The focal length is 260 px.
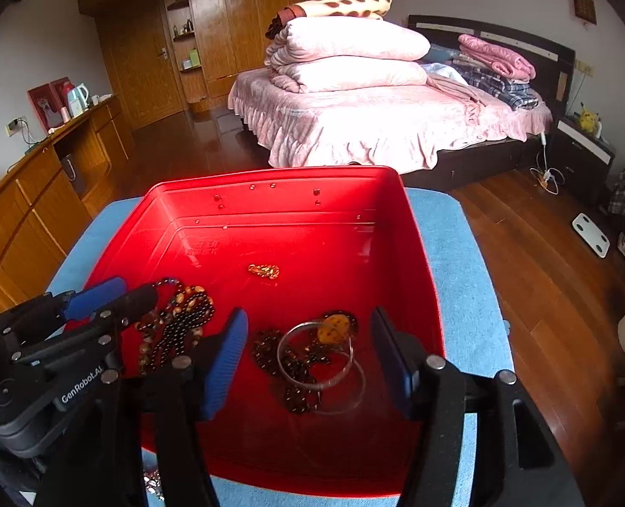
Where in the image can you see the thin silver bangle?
[314, 352]

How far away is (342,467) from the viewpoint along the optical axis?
0.393 ft

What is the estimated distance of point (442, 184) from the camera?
105.4 centimetres

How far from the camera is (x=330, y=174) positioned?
22.4cm

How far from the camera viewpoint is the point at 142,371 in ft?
0.536

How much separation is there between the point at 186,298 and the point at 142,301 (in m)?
0.053

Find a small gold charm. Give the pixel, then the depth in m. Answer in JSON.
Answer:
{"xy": [264, 271], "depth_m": 0.231}

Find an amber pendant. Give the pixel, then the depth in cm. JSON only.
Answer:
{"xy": [333, 329], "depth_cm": 18.1}

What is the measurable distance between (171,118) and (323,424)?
12.811ft

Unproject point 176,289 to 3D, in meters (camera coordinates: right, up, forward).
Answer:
(-0.129, -0.035, 0.222)

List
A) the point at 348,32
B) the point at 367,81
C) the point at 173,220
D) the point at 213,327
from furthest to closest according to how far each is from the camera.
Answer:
1. the point at 367,81
2. the point at 348,32
3. the point at 173,220
4. the point at 213,327

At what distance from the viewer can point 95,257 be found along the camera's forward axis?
27.5cm

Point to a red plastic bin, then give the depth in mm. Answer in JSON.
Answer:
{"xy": [418, 242], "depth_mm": 150}

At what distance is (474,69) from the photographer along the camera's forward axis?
3.315 feet

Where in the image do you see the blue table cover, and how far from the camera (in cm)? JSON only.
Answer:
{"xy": [460, 276], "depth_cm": 21.1}

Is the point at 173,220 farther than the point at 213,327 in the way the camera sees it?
Yes

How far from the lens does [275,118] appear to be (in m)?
0.963

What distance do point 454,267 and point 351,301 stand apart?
0.345ft

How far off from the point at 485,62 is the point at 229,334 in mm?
1688

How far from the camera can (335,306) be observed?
20.4 centimetres

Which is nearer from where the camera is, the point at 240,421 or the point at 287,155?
the point at 240,421

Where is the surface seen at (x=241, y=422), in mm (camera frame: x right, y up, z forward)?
(-48, -115, 145)
